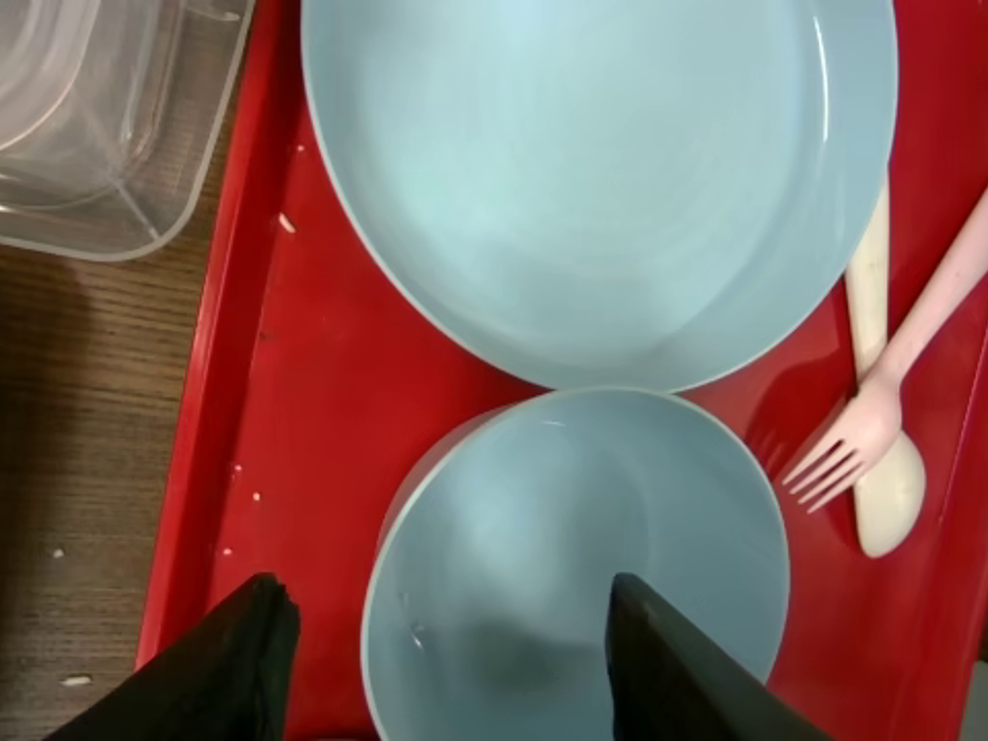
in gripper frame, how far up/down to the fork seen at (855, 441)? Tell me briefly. It's 4.6 centimeters down.
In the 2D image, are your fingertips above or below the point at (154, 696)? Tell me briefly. In the 2D image, the fingertips are above the point at (154, 696).
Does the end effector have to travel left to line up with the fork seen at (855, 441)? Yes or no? No
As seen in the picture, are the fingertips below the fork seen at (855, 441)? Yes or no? Yes.
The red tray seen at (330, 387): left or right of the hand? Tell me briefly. Left.
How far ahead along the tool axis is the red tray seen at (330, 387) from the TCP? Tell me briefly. 9.9 centimeters along the approach axis.
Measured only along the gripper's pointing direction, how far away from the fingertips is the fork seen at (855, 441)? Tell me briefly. 11.9 centimeters forward.
